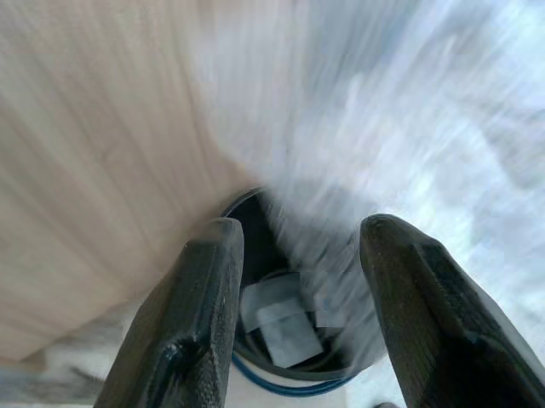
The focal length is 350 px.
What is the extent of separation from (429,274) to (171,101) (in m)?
0.360

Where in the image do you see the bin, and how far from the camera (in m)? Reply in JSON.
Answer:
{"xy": [289, 336], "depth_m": 0.658}

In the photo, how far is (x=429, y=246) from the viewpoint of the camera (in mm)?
75

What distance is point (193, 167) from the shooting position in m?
0.471

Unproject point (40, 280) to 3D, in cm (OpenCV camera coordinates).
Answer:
(-31.5, 10.5, 46.2)

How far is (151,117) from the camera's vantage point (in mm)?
374

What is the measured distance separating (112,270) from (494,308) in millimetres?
568

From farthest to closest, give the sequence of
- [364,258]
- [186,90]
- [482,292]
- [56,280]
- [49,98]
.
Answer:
[56,280], [186,90], [49,98], [364,258], [482,292]

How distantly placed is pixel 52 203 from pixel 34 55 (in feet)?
0.559

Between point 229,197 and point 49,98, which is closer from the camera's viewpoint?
point 49,98

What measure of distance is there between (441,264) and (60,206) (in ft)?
1.392

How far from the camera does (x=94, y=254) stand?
0.486 metres

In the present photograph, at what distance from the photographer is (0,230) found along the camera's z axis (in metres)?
0.369

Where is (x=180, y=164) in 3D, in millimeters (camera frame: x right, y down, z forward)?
(-123, -50, 451)

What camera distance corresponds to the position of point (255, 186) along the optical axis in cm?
57.0

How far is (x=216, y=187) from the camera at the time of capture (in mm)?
532

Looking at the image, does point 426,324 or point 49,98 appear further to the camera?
point 49,98

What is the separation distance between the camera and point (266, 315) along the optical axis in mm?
677
